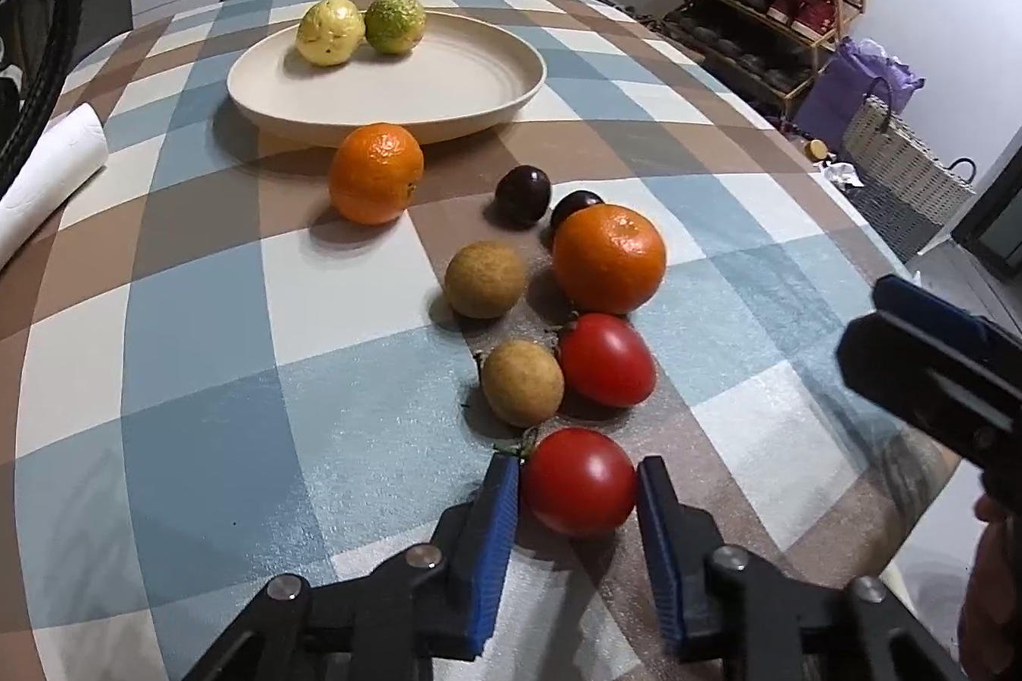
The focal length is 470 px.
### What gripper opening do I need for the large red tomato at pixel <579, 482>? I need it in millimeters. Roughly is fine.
30 mm

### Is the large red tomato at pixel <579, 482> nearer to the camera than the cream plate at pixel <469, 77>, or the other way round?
the large red tomato

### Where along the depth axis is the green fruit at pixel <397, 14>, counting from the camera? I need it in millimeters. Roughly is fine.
235 mm

